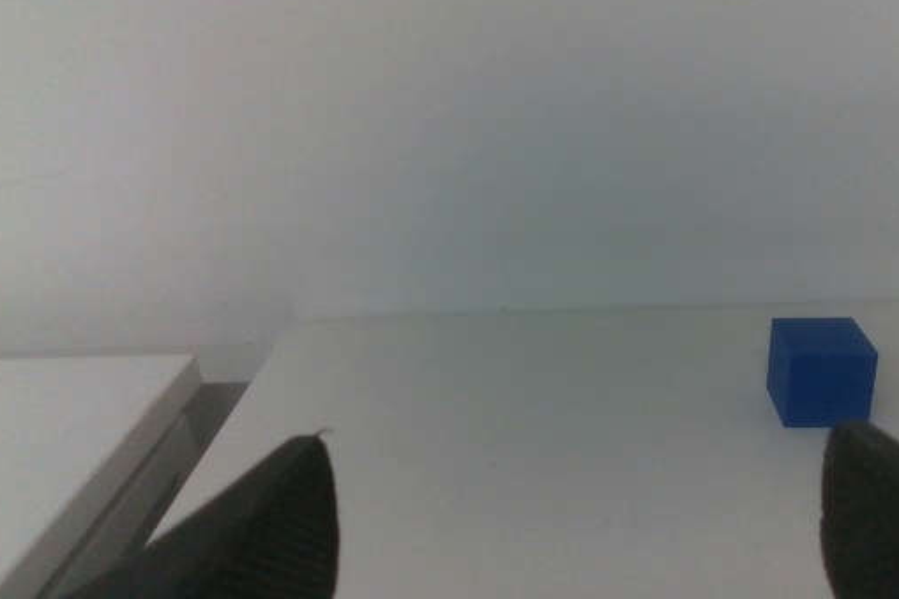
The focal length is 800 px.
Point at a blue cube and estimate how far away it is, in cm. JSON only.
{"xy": [822, 350], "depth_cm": 46.3}
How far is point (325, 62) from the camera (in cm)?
57.5
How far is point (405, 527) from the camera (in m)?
0.41
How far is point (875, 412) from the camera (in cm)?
50.2
